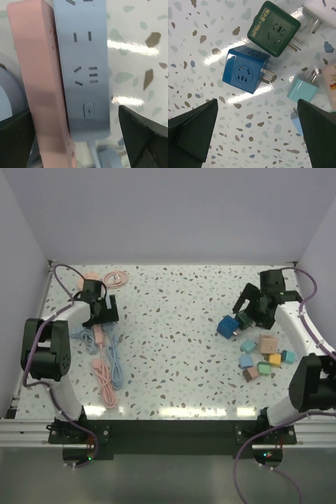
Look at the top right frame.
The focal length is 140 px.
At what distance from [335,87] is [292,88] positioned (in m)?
0.076

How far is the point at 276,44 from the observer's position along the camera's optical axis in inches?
7.47

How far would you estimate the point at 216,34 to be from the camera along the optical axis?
10.79 inches

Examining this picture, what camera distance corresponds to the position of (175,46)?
1.033 feet

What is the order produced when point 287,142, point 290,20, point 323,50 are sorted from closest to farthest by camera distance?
point 290,20, point 323,50, point 287,142

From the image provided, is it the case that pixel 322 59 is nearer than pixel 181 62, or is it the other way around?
pixel 322 59

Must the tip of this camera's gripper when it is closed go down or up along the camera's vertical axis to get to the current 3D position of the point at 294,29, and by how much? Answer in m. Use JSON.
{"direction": "up", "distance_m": 0.091}

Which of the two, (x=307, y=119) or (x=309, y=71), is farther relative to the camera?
(x=309, y=71)

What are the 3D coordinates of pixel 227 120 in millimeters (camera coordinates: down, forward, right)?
(93, 350, -62)

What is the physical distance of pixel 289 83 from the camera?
0.263 meters

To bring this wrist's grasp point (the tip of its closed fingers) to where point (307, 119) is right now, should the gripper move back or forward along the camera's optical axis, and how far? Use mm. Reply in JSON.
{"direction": "back", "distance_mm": 33}

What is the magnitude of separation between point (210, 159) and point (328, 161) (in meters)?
0.435

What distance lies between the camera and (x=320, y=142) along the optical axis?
9.2 centimetres

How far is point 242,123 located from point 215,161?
0.631ft

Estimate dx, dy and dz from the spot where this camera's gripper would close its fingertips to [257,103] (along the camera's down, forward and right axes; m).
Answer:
(0.022, 0.154, 0.005)

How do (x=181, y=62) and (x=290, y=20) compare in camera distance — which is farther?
(x=181, y=62)

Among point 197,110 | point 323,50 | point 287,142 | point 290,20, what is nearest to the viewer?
point 197,110

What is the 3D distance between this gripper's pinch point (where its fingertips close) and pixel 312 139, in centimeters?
6.5

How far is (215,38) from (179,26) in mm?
86

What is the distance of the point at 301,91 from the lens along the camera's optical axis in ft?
0.769

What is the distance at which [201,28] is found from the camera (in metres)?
0.279

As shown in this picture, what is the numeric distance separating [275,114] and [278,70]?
98mm

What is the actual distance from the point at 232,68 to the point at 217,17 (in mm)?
113

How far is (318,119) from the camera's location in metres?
0.095

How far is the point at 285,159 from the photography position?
13.29 inches

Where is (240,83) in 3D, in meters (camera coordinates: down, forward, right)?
(-0.001, 0.227, -0.020)

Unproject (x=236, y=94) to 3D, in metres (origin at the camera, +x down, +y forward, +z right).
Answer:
(0.024, 0.311, -0.034)
